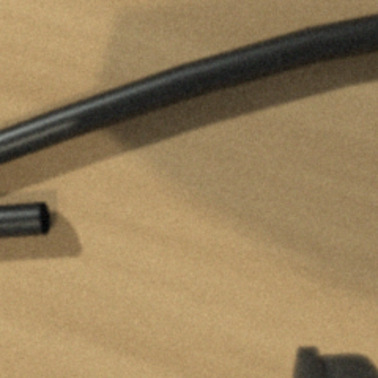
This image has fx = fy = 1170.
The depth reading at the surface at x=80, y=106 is 13.8cm.
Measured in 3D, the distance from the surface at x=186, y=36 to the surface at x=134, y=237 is 2.5cm.
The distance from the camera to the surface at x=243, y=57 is 13.4cm.
